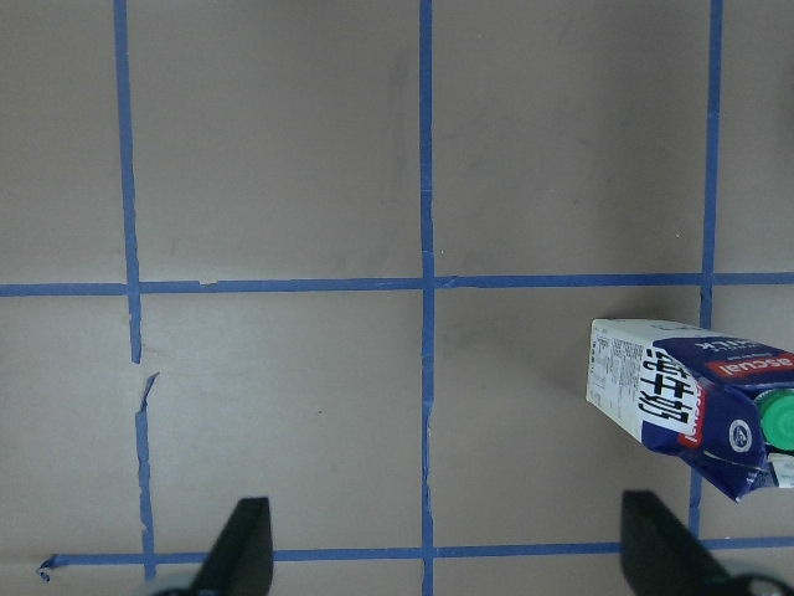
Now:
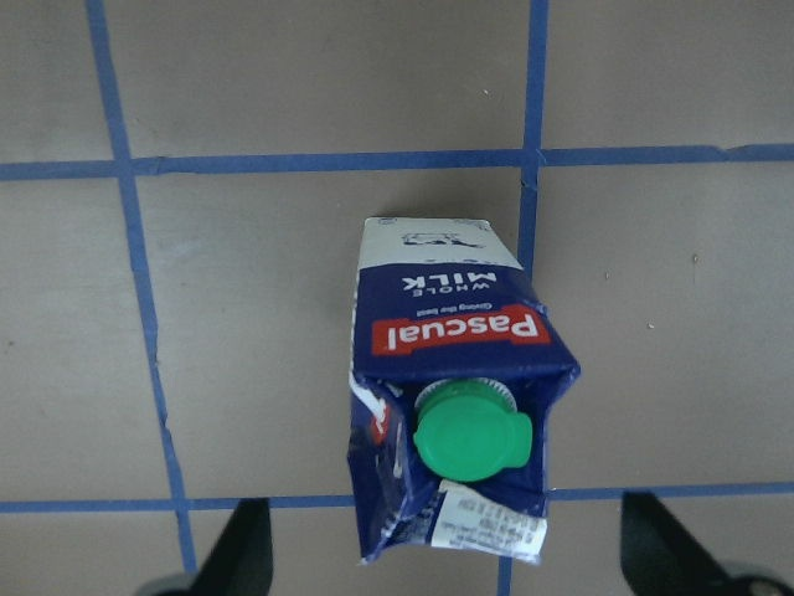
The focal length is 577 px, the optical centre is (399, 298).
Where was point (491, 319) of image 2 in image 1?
[779, 360]
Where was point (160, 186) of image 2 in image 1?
[451, 296]
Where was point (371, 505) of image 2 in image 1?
[721, 473]
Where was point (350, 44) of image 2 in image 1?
[589, 205]
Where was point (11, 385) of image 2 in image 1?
[312, 447]
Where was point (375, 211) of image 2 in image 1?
[599, 315]
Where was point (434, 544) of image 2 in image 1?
[781, 486]
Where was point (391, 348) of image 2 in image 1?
[730, 374]
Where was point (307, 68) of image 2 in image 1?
[560, 220]
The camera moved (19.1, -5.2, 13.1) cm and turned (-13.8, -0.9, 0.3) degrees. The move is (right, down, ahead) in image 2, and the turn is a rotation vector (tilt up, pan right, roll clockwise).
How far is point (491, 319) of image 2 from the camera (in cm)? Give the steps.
Same point in image 1: (779, 360)
Lens distortion: small
Without the rotation = (779, 360) rotated by (13.8, 0.9, -0.3) degrees = (794, 218)
Shift in x = 794 − 491 = 303 px
Pixels from centre = 794 − 399 = 395 px
Depth = (focal length × move right − pixels from centre × move ahead) ÷ shift = (577 × 19.1 − 395 × 13.1) ÷ 303 = (11020.7 − 5174.5) ÷ 303 = 5846.2 ÷ 303 = 19.3 cm
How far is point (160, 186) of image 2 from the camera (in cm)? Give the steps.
Same point in image 1: (451, 296)
Lens distortion: small
Without the rotation = (451, 296) rotated by (13.8, 0.9, -0.3) degrees = (462, 154)
Shift in x = 462 − 160 = 302 px
Pixels from centre = 462 − 399 = 63 px
Depth = (focal length × move right − pixels from centre × move ahead) ÷ shift = (577 × 19.1 − 63 × 13.1) ÷ 302 = (11020.7 − 825.3) ÷ 302 = 10195.4 ÷ 302 = 33.8 cm
